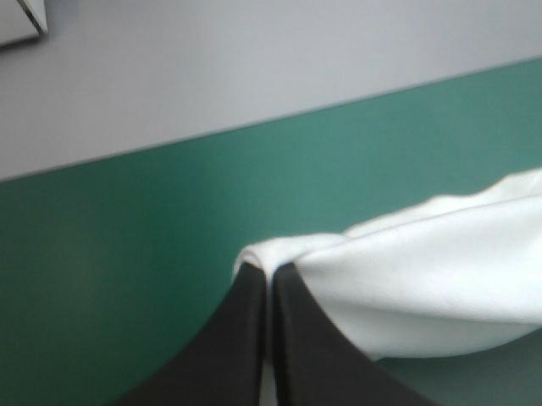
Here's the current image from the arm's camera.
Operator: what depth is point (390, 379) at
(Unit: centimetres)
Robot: That's 6.5 cm.
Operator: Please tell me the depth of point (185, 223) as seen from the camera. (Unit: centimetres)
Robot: Around 42.8 cm.
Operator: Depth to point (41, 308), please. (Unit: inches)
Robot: Approximately 15.5 in.
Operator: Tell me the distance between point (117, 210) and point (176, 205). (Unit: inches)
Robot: I get 2.5 in.
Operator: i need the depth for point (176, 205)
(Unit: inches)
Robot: 17.4 in from the camera.
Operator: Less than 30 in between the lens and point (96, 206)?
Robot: Yes
